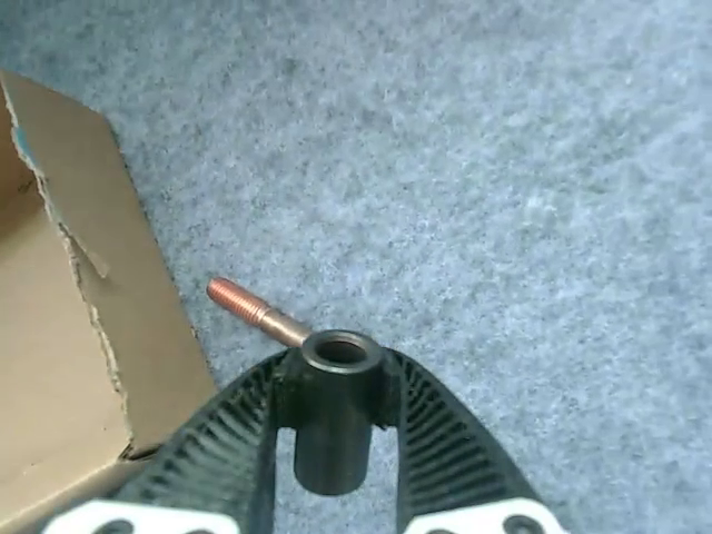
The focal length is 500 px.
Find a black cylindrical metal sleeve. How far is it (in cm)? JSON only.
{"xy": [325, 401], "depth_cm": 10.9}
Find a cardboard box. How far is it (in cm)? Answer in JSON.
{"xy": [131, 355], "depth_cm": 17.0}
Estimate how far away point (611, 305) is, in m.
0.149
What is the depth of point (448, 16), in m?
0.176
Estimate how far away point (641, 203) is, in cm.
15.0
